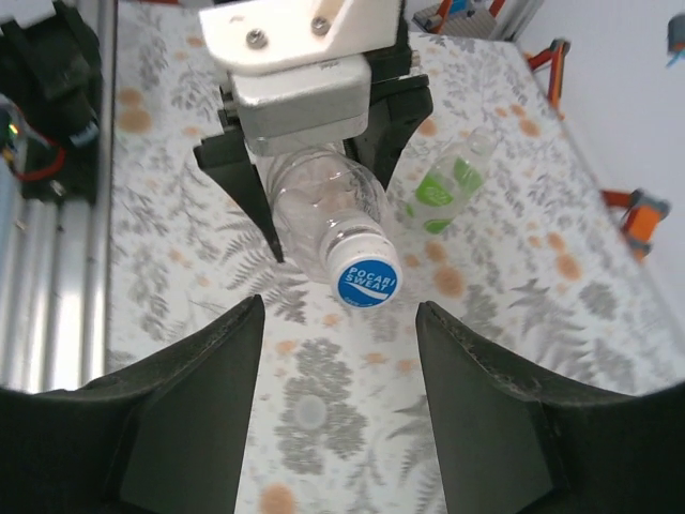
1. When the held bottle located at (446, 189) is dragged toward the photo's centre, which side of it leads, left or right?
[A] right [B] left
[B] left
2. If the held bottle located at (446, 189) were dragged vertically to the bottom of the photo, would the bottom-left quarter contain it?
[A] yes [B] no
[B] no
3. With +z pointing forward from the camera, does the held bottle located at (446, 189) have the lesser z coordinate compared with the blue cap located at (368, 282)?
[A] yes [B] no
[B] no
